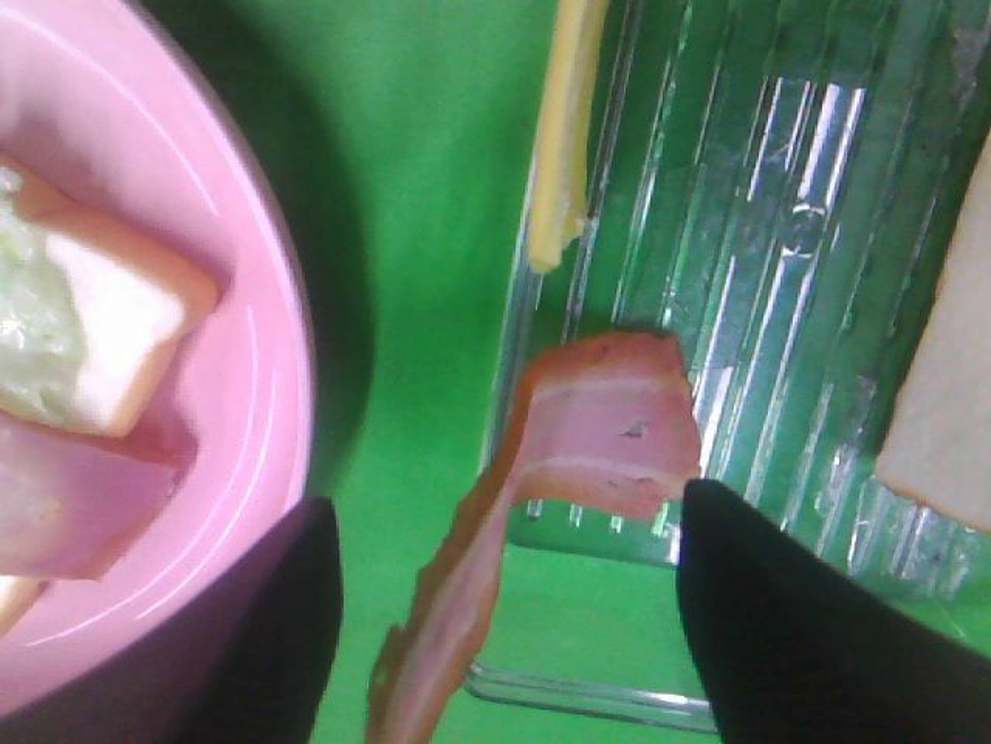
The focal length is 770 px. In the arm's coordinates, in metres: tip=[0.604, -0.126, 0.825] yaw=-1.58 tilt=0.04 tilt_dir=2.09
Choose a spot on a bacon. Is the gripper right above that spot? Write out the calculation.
Bacon: pixel (604, 433)
Where the gripper would land: (499, 437)
Offset right in the image ≈ 0.027 m
Offset up in the image ≈ -0.019 m
Image right, in the arm's axes = (cos(yaw), sin(yaw)) = (cos(-1.58), sin(-1.58)) = (-0.009, -1.000)
Image up, in the arm's axes = (-sin(yaw), cos(yaw)) = (1.000, -0.009)
Move = offset right × image right + offset up × image up = 0.027 × (-0.009, -1.000) + (-0.019) × (1.000, -0.009) = (-0.019, -0.027) m
Goal = tip + move = (0.604, -0.126) + (-0.019, -0.027) = (0.585, -0.153) m
Length of the move = √((-0.019)² + (-0.027)²) = 0.033 m
Lined up (within 0.02 m)? 0.033 ≥ 0.02, so no
